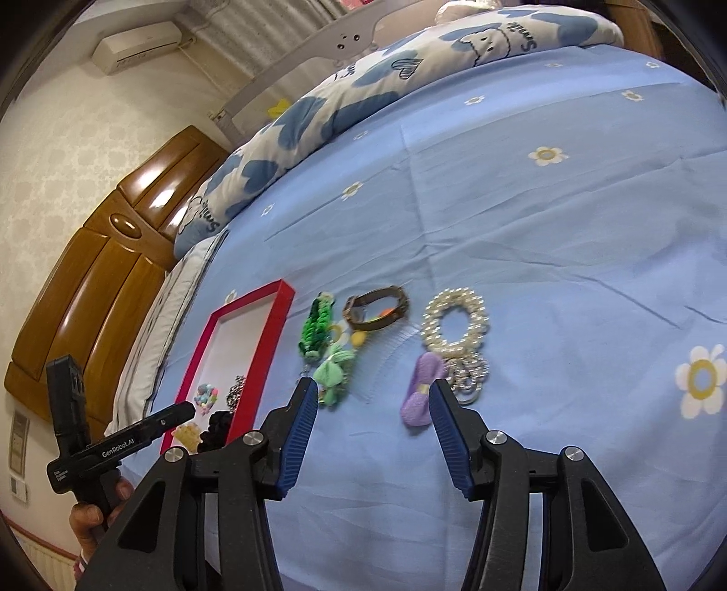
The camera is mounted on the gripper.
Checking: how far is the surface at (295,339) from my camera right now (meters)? about 0.324 m
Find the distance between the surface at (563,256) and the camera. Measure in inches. about 7.3 in
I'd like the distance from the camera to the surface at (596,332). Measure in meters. about 0.142 m
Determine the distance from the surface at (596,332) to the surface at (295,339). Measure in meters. about 0.302 m
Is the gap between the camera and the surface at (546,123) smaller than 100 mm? no
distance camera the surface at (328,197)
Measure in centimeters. about 50.7 cm
